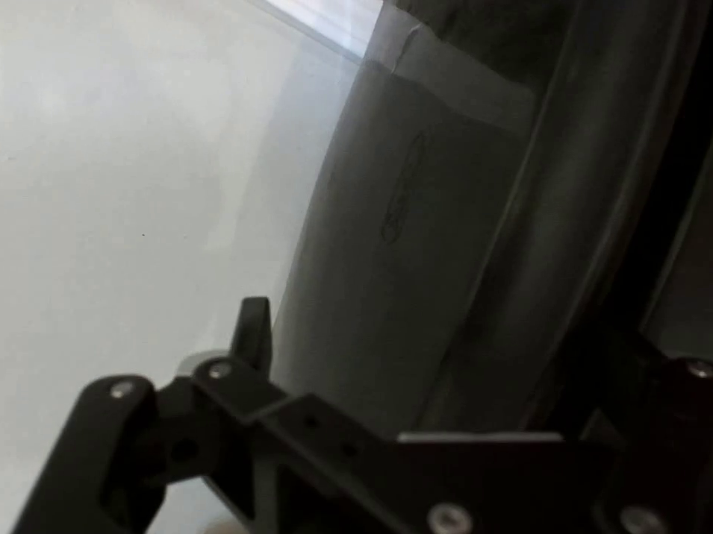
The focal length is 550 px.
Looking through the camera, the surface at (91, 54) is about 36 centimetres away.
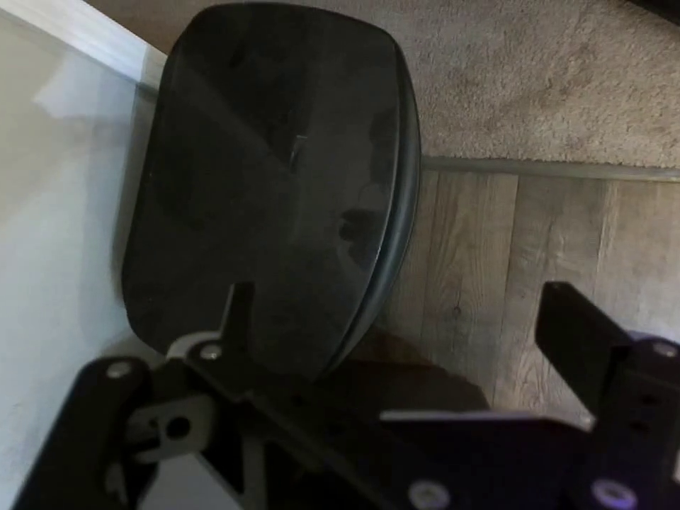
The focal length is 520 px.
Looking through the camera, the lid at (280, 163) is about 52 centimetres away.
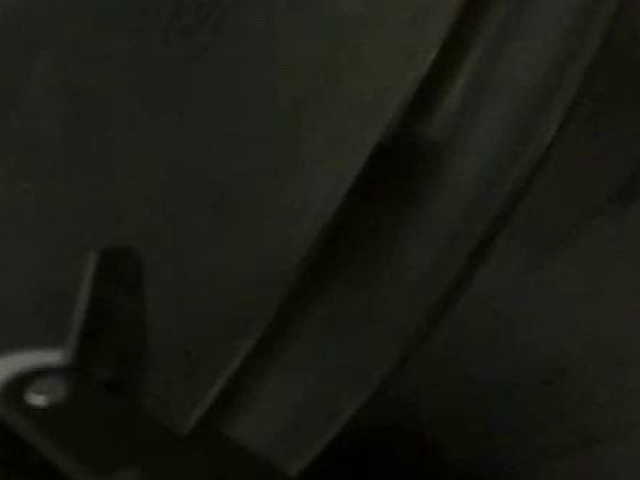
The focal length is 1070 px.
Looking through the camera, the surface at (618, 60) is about 22 centimetres away.
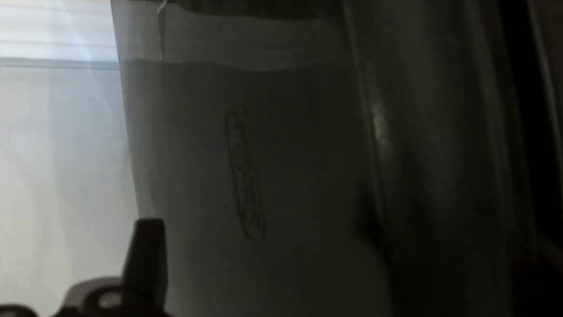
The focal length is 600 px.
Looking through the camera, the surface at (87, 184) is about 44 centimetres away.
